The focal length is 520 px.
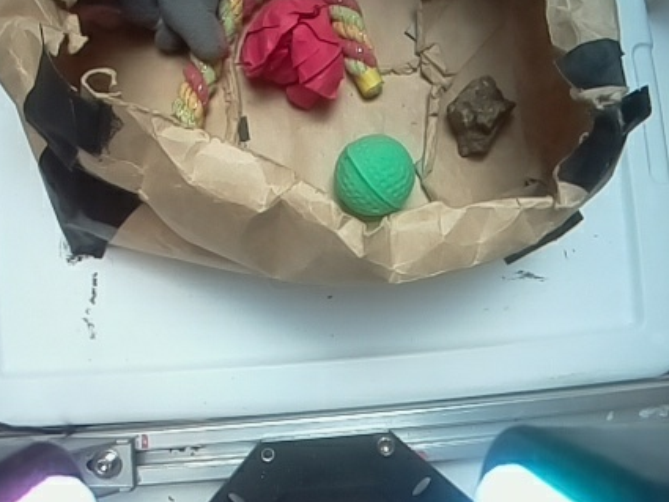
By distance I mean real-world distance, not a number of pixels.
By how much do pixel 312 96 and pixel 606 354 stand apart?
0.704 feet

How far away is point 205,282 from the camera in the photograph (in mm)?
276

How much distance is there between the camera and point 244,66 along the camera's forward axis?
28.5 cm

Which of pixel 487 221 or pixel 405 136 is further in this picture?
pixel 405 136

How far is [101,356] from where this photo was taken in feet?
0.863

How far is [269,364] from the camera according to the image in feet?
0.893

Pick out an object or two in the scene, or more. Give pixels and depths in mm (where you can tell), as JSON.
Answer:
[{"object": "rock", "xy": [482, 117], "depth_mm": 284}, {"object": "paper bowl", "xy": [263, 230]}, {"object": "green ball", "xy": [377, 177], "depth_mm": 272}]

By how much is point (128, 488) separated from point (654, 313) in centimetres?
30.3

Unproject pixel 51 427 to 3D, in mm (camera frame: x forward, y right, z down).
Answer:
(257, -152, 95)

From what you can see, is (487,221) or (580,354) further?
(580,354)

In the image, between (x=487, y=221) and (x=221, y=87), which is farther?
(x=221, y=87)

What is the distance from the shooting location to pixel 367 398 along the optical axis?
275 millimetres

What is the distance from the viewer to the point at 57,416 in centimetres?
25.4

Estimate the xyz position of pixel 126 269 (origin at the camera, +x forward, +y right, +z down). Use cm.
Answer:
(27.2, -11.2, 1.0)

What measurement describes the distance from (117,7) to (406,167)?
0.178 m

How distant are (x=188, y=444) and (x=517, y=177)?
0.236 metres

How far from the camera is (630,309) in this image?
30.0 cm

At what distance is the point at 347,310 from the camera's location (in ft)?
0.924
